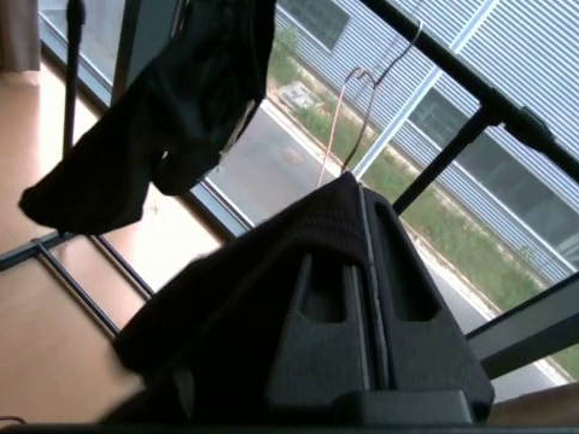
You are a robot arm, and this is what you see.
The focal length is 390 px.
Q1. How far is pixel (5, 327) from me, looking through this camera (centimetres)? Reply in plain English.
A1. 112.3 centimetres or so.

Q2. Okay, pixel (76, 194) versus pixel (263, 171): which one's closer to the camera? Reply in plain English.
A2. It's pixel (76, 194).

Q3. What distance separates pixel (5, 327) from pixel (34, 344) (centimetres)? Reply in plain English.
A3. I get 8.9 centimetres.

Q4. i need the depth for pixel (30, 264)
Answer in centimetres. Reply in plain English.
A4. I'd say 124.4 centimetres.

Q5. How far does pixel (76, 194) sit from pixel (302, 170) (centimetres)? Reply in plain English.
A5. Around 63.4 centimetres.

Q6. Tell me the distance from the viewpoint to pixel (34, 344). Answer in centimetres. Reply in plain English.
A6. Maybe 112.4 centimetres.

